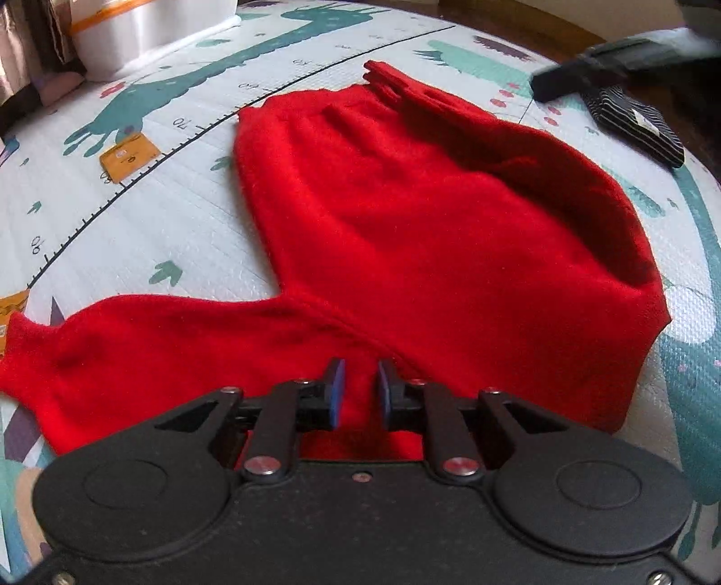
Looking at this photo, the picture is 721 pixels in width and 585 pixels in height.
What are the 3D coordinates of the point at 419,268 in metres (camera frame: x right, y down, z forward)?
(0.034, -0.013, 0.200)

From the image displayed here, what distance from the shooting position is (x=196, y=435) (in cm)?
6.4

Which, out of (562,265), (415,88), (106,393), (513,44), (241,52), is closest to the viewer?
(106,393)

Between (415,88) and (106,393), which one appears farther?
(415,88)

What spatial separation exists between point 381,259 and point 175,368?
0.441 ft

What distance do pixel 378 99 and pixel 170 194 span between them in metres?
0.229

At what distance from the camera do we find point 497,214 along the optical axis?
222 mm

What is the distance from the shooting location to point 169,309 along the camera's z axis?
17.5 cm

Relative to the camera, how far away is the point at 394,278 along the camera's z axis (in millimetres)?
195

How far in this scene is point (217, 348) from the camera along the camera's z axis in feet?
0.543

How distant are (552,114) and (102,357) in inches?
21.96

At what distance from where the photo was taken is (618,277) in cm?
18.8

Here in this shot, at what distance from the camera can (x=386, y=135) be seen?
27.6 centimetres

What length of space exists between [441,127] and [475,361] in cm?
21.1

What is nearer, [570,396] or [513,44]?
[570,396]

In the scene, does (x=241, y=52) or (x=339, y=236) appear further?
(x=241, y=52)

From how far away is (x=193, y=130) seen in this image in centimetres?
29.1

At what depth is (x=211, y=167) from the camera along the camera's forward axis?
0.257 metres

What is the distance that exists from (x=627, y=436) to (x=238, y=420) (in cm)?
22.3

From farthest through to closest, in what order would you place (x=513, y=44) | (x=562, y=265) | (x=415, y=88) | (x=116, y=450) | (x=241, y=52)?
(x=513, y=44), (x=241, y=52), (x=415, y=88), (x=562, y=265), (x=116, y=450)

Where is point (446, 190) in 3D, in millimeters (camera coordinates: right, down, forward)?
(62, -73, 234)

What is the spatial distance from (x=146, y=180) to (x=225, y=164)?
0.260 ft

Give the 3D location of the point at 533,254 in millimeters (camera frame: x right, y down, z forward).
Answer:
(112, -24, 200)
